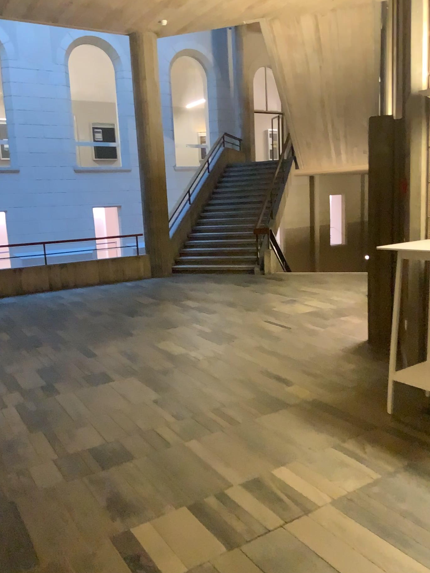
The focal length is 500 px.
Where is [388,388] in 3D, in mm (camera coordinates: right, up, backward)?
(1215, -713, -3512)

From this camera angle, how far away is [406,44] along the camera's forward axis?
3.65 m

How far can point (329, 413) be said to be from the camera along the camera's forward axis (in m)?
3.55

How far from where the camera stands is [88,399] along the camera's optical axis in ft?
13.0

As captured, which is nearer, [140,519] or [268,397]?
[140,519]

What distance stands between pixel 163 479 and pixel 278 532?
0.76m

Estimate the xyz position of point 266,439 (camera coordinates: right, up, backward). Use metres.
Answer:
(0.33, -0.98, -3.22)

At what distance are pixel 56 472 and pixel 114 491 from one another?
0.44 meters

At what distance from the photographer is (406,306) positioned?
3.68 meters

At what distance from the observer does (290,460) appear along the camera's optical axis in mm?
2957

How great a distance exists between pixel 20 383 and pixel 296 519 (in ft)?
9.46

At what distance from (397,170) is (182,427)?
2777 mm

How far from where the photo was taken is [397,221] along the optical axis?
4.54m

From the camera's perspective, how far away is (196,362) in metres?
4.75

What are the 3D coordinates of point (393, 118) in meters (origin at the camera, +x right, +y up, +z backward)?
(1.49, 1.40, -4.15)

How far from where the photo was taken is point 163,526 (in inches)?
94.6

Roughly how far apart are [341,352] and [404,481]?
7.21ft

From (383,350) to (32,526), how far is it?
3480 millimetres

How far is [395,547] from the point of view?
2206mm
